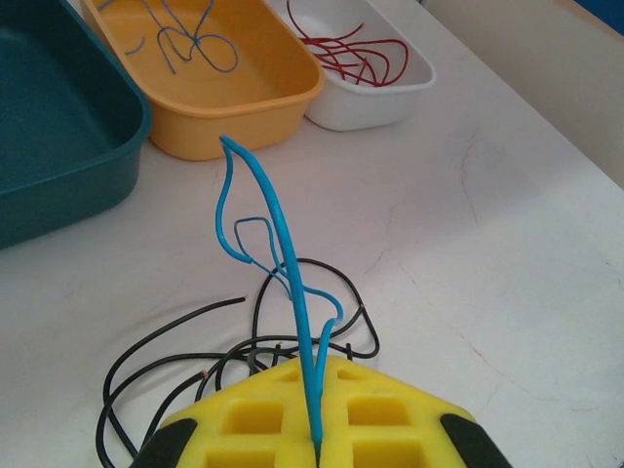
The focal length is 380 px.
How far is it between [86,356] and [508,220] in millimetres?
405

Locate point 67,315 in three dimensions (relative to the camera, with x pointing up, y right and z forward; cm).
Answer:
(-4.8, -14.4, 22.4)

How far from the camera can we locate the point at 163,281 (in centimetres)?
25.5

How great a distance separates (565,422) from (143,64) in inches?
18.71

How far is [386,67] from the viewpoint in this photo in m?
0.479

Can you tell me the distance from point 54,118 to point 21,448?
0.234m

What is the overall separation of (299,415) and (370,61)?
1.656 feet

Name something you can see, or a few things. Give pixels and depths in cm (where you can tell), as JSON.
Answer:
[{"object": "looped blue cable", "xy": [290, 255]}, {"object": "white tray", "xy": [390, 93], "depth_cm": 37.6}]

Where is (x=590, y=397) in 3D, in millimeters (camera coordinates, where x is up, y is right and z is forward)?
(-135, 228, 312)

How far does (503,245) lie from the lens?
0.389 meters

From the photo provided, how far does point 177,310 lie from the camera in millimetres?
247

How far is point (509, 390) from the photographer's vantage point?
29.1 centimetres

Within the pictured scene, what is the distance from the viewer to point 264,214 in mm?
314

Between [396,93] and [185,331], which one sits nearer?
[185,331]

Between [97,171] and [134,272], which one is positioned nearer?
[97,171]

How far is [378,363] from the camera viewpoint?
270mm

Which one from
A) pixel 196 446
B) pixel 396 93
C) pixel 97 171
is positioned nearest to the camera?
pixel 196 446

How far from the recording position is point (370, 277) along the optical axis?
31.1 cm
